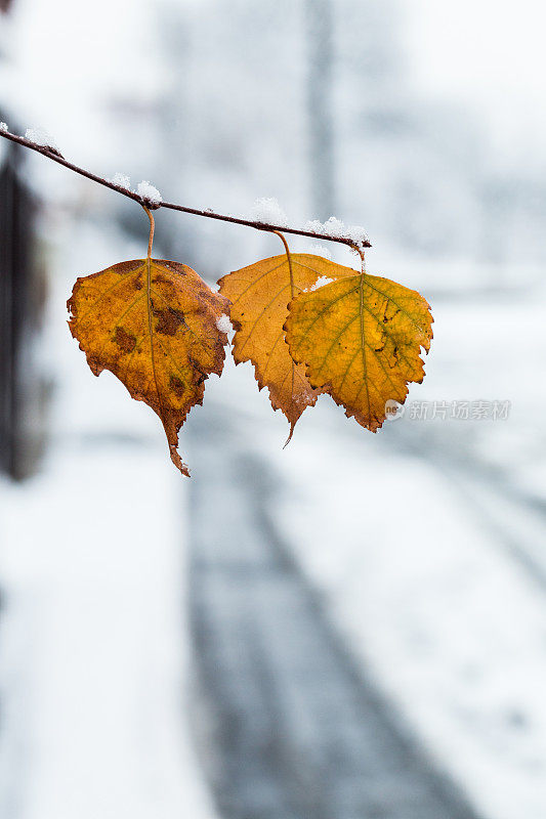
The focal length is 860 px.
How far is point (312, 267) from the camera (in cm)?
22.1
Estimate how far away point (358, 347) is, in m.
0.203
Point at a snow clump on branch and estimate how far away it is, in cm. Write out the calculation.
Position in the image: (338, 230)
Endpoints: (305, 222), (367, 236)
Size in the image = sqrt((367 - 305)^2 + (236 - 222)^2) = 64 px
Physical size: about 1.6 cm
Depth = focal length * physical size / size in the image = 860 * 1.6 / 64 = 21.5 cm
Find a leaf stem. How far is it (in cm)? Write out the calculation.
Position in the image: (151, 230)
Endpoints: (144, 205), (151, 257)
Size in the image = sqrt((151 - 144)^2 + (257 - 205)^2) = 52 px
Physical size: about 1.2 cm
Depth = focal length * physical size / size in the image = 860 * 1.2 / 52 = 19.8 cm
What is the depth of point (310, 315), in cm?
20.2
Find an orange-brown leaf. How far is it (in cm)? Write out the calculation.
Position in the image: (152, 335)
Endpoints: (109, 267), (186, 474)
Size in the image = sqrt((186 - 109)^2 + (474 - 267)^2) = 221 px
Physical size: about 5.3 cm
Depth = focal length * physical size / size in the image = 860 * 5.3 / 221 = 20.6 cm
